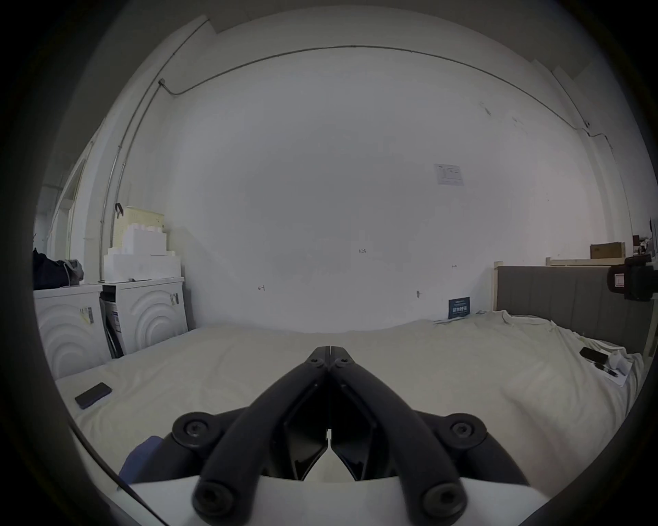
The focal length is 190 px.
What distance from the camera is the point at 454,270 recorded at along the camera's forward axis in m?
1.11

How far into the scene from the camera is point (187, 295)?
1257mm

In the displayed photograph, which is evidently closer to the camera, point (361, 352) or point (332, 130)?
point (361, 352)

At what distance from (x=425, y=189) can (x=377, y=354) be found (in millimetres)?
1053

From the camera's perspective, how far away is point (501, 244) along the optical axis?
1.08 meters

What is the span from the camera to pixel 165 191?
4.253 feet

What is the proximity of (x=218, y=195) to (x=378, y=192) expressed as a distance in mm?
1139

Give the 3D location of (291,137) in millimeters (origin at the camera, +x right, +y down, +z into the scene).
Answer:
(-277, -911, 1201)

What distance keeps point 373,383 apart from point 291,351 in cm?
83.9

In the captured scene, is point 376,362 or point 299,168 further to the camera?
point 299,168

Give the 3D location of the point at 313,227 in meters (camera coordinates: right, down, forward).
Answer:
(-0.103, -0.221, 1.183)

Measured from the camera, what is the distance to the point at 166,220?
128.8 centimetres

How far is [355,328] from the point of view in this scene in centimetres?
115.3

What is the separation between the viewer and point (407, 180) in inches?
44.93

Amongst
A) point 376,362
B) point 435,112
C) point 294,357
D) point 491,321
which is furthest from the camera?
point 435,112

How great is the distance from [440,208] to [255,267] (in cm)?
128.5

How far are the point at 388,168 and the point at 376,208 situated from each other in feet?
0.98

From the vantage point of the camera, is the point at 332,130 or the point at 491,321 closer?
the point at 491,321

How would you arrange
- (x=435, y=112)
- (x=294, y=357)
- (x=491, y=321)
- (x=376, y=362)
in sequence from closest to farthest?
(x=376, y=362)
(x=294, y=357)
(x=491, y=321)
(x=435, y=112)

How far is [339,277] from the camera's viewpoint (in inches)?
45.94

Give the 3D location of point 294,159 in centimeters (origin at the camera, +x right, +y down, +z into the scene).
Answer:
(-23.8, -71.5, 119.7)

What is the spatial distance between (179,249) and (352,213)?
53.80 inches

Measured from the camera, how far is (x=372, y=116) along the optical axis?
1156mm
